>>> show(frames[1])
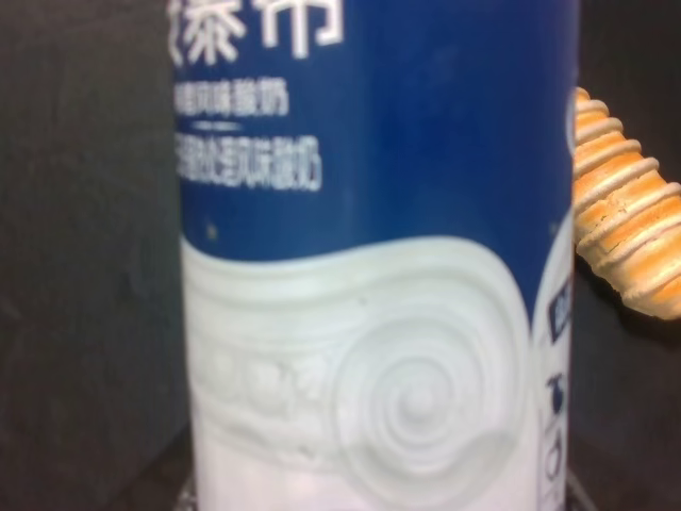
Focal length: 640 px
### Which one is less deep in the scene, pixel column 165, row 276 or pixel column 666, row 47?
pixel column 165, row 276

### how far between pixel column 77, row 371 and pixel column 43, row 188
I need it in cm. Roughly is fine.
approx. 11 centimetres

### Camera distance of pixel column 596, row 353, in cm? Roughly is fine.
approx. 32 centimetres

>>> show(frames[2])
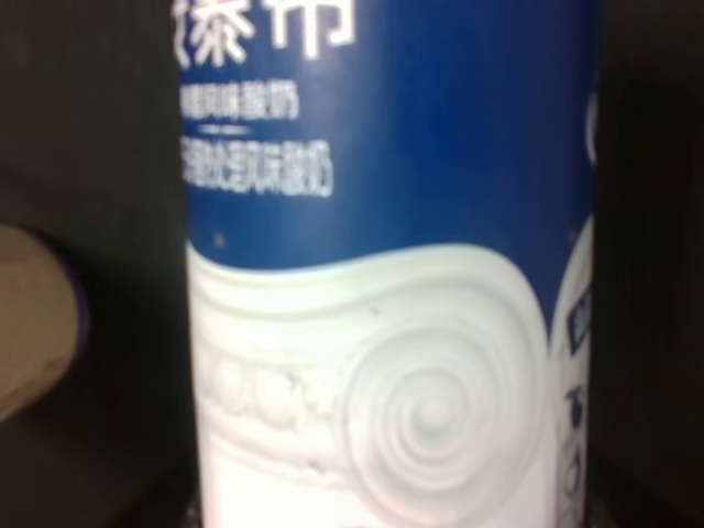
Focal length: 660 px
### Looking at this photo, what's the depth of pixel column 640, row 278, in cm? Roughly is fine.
approx. 22 centimetres

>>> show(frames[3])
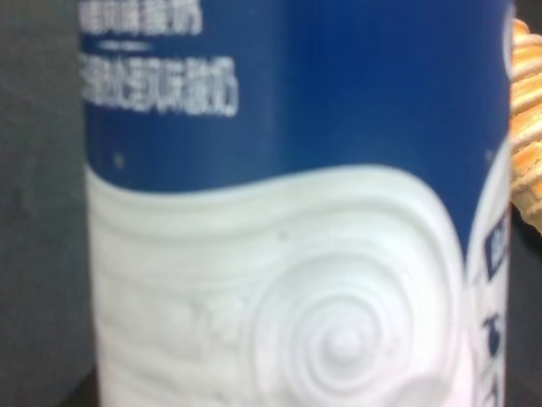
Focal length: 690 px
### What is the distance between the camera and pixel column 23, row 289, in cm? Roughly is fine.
approx. 30 centimetres

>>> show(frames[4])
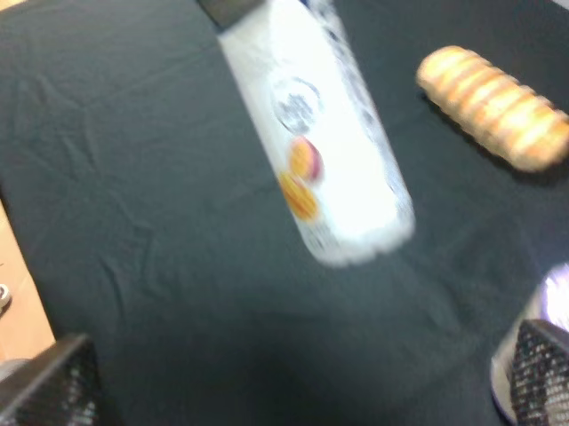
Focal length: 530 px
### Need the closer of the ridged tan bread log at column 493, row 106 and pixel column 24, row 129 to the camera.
the ridged tan bread log at column 493, row 106

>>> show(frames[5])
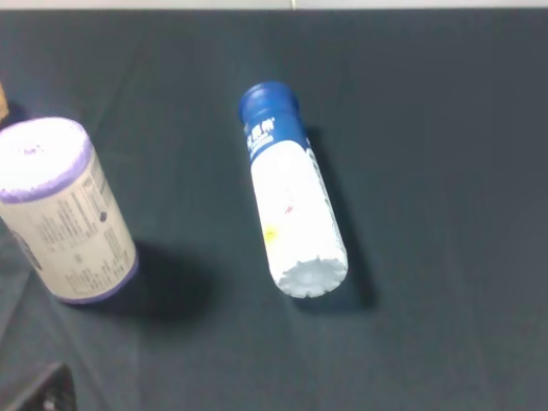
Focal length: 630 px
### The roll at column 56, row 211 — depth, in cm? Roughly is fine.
approx. 36 centimetres

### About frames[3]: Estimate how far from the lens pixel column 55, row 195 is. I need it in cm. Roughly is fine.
approx. 33 centimetres

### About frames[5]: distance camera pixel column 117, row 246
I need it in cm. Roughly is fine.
approx. 41 centimetres

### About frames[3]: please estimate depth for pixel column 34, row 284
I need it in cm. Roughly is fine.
approx. 31 centimetres

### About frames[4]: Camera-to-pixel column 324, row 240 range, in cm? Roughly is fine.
approx. 22 centimetres

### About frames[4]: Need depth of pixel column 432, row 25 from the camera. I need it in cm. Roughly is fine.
approx. 55 centimetres

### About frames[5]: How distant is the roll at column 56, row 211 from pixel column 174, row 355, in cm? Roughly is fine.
approx. 12 centimetres

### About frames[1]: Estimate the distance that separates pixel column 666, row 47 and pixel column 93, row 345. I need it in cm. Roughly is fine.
approx. 39 centimetres

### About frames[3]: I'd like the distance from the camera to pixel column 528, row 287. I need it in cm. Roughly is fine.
approx. 33 centimetres

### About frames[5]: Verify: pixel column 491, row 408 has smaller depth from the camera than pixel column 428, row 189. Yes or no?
yes

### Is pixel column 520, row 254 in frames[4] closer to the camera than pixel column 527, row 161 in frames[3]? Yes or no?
no

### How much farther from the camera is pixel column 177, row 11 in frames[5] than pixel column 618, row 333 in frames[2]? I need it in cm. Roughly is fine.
46 centimetres

